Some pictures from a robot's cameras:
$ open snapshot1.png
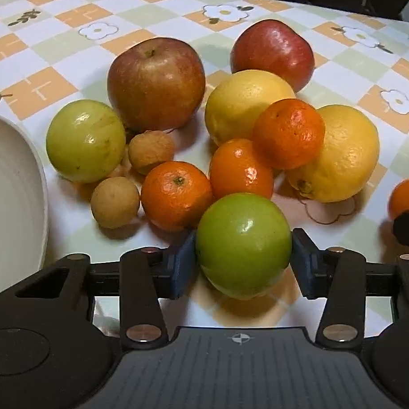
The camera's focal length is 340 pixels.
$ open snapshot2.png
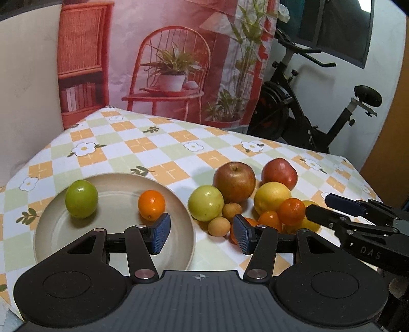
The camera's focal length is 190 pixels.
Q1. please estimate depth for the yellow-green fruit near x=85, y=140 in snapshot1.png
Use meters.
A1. approx. 0.165 m

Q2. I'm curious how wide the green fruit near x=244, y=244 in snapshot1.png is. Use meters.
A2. approx. 0.043 m

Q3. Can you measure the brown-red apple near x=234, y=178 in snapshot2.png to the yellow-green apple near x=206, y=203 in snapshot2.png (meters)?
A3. approx. 0.056 m

